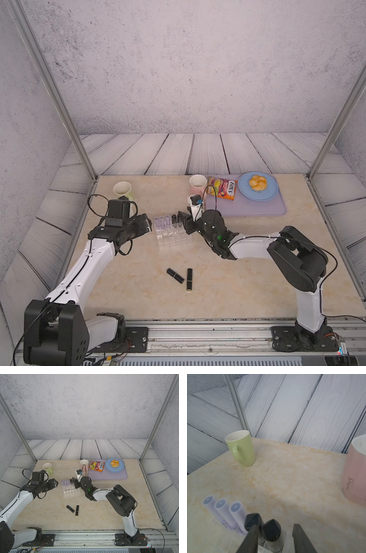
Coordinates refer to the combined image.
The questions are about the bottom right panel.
**Question:** Lateral shift needed to align the end effector with the green mug at (243, 450), in mm? Roughly is fine. Just the number. Count right as positive.
**Answer:** -101

**Question:** How far forward along the gripper's axis does the green mug at (243, 450) sit relative to the gripper's fingertips, in mm? Roughly is fine. Just the number.
**Answer:** 240

**Question:** So is the lilac lipsticks at (221, 510) left of the fingers, or right of them?
**Answer:** left

**Question:** How deep is the lilac lipsticks at (221, 510) relative to the fingertips, in the gripper's pointing direction, in mm? Roughly is fine. Just the number.
**Answer:** 26

